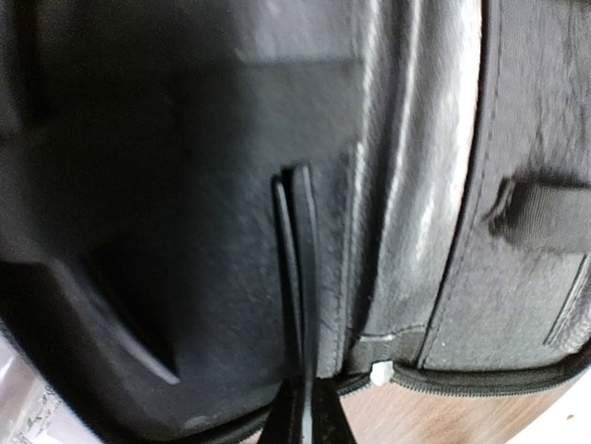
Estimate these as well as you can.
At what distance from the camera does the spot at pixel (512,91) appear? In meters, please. 0.062 meters from the camera.
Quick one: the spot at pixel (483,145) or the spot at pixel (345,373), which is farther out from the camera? The spot at pixel (345,373) is further away.
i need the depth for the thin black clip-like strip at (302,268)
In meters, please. Depth: 0.084 meters.
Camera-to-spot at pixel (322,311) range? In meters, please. Around 0.091 meters.
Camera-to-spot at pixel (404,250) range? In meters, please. That's 0.083 meters.
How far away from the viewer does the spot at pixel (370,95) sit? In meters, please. Roughly 0.067 meters from the viewpoint.
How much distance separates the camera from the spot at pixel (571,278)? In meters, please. About 0.082 meters.
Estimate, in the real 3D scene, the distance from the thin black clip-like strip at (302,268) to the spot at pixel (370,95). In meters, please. Straight line: 0.048 meters.
